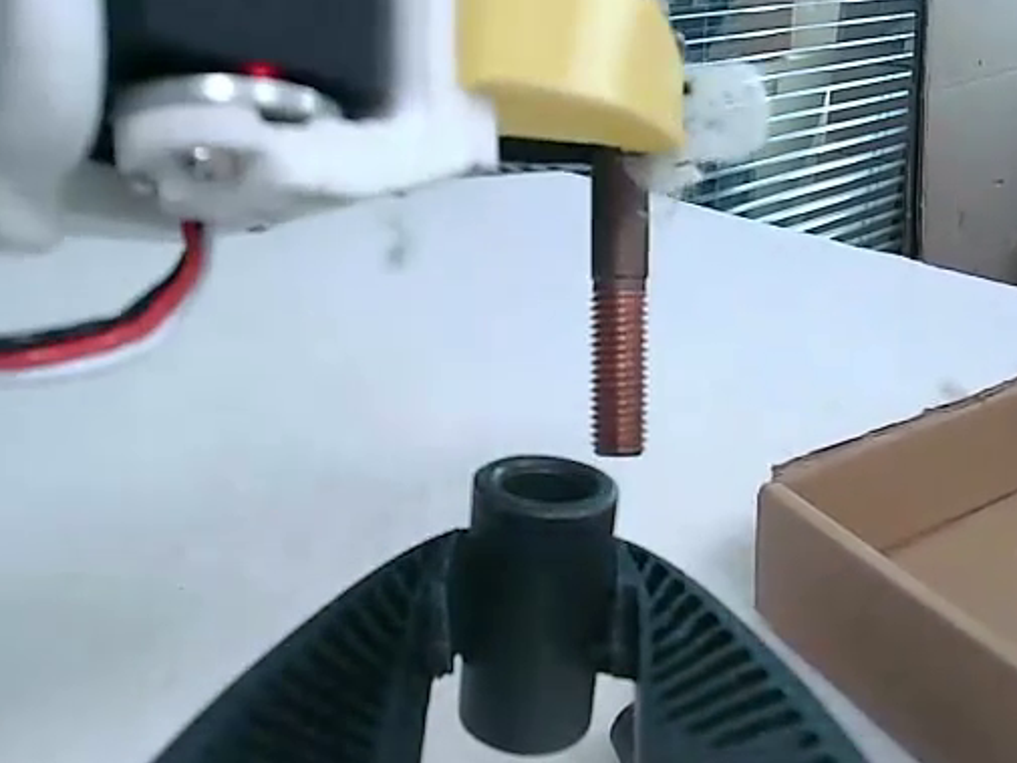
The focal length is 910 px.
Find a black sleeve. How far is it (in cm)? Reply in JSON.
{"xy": [540, 606], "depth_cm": 11.7}
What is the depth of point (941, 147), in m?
1.189
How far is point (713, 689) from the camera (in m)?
0.096
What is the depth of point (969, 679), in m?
0.169
